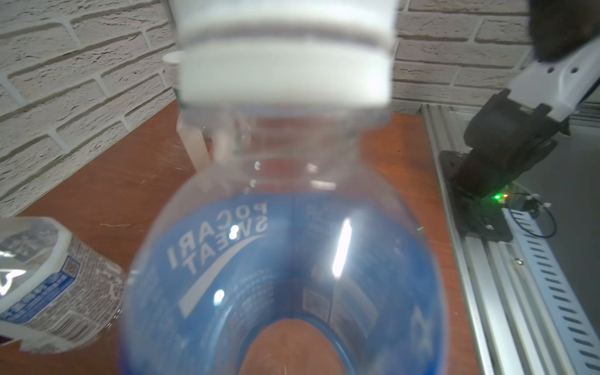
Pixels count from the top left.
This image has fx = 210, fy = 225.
Given the spot at pixel (513, 227) and the spot at pixel (443, 134), return the one closer to the camera.
=> The spot at pixel (513, 227)
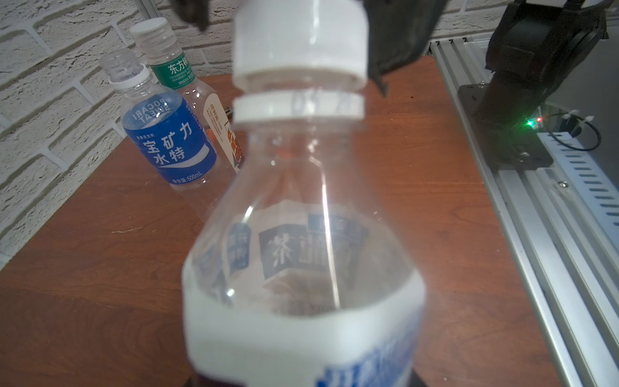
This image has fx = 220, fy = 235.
Given the spot at pixel (442, 286) and the spot at pixel (473, 220), return the one closer to the camera.
=> The spot at pixel (442, 286)
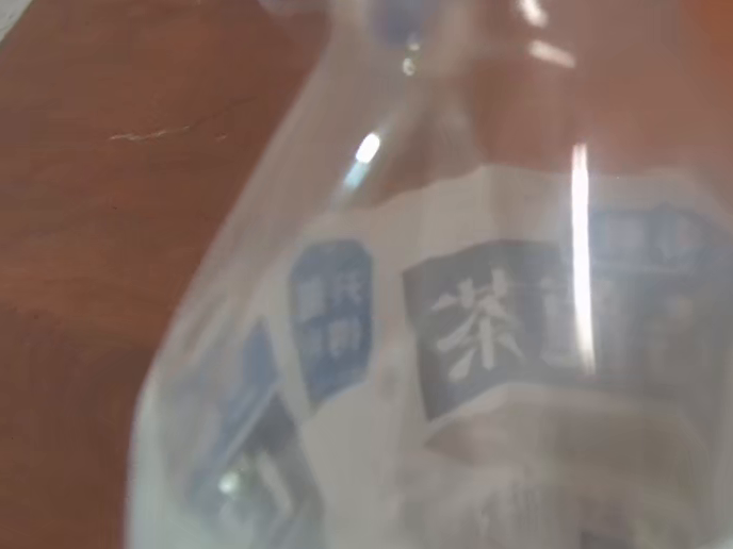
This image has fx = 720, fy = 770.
Given the spot at pixel (43, 320) and the spot at pixel (13, 9), return the one closer to the camera.
=> The spot at pixel (43, 320)
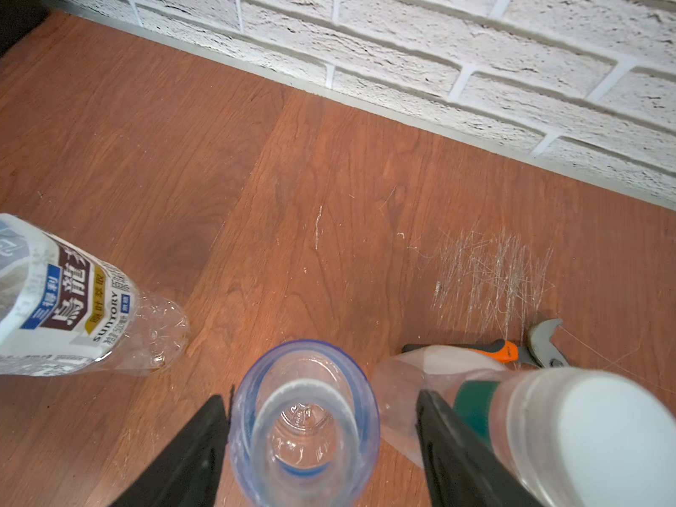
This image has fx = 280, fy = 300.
Given the spot at pixel (273, 92) and the spot at pixel (344, 213), return the one closer to the camera.
=> The spot at pixel (344, 213)
